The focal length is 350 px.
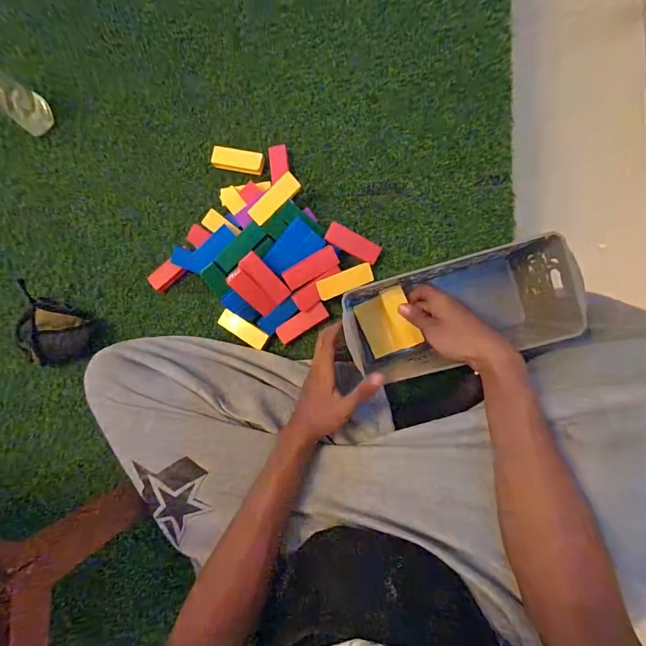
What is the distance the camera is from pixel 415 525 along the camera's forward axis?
1.310 feet

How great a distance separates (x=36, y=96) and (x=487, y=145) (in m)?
0.791

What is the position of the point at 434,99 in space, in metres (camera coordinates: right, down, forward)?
(0.173, -0.352, 0.567)

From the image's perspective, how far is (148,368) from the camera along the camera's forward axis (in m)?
0.433

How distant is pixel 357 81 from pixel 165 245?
0.423 meters

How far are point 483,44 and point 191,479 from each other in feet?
2.496

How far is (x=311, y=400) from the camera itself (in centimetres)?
44.0

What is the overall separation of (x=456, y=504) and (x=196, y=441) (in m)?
0.319

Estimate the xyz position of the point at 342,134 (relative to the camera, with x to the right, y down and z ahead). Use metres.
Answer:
(0.030, -0.312, 0.585)

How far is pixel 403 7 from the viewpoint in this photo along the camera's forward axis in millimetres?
586

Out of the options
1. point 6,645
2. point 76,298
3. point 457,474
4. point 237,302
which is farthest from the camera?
point 76,298

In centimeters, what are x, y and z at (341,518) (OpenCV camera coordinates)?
(2.1, 23.5, 41.0)

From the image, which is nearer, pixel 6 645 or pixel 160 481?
pixel 6 645

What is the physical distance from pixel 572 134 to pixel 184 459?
1171 mm

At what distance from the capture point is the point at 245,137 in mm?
604

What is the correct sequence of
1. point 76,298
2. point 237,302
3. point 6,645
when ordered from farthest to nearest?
point 76,298 → point 237,302 → point 6,645

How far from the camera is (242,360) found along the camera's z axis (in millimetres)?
513

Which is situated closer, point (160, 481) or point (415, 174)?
point (160, 481)

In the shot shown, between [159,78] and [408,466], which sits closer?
[408,466]

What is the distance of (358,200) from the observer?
57.3 cm

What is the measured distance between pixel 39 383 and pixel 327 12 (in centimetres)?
81.6

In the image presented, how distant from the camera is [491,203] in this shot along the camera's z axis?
0.541 metres

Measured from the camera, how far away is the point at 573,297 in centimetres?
41.9
